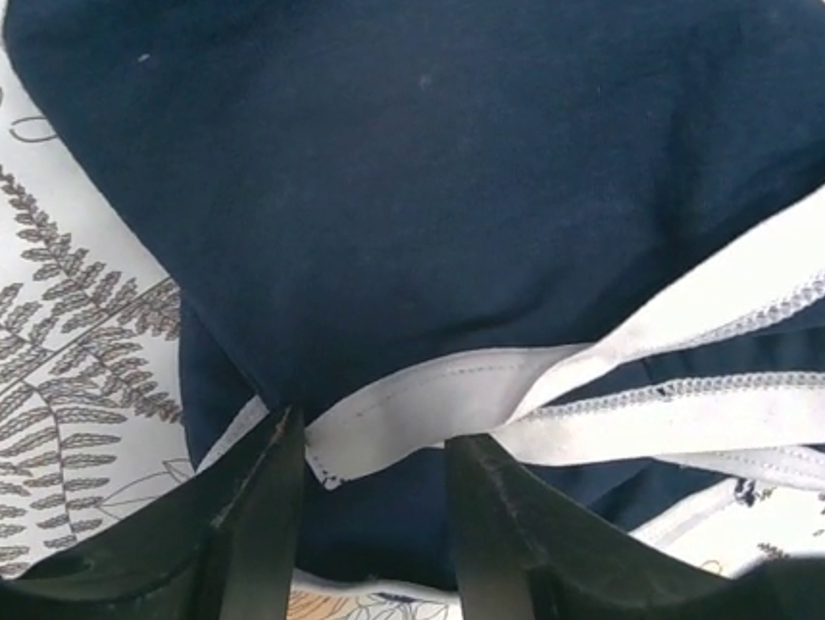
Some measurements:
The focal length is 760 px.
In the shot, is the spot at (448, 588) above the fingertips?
No.
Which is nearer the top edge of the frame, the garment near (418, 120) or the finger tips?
The garment near (418, 120).
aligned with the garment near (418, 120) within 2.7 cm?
No.
